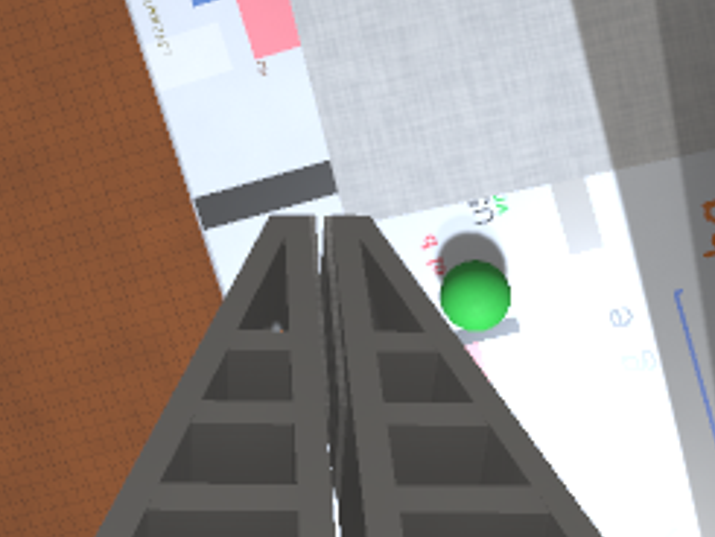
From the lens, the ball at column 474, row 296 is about 0.466 metres away.
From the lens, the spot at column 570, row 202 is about 0.479 metres away.
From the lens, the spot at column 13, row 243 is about 1.416 metres away.
